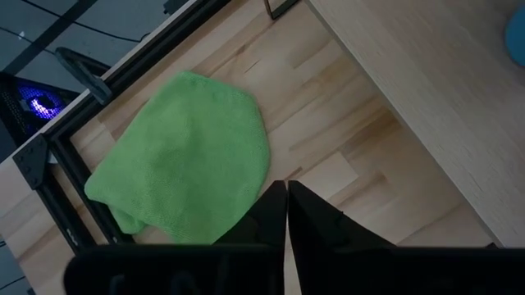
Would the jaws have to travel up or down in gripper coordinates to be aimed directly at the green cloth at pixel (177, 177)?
down
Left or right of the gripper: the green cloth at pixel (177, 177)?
left
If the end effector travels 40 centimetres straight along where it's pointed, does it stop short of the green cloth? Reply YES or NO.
NO
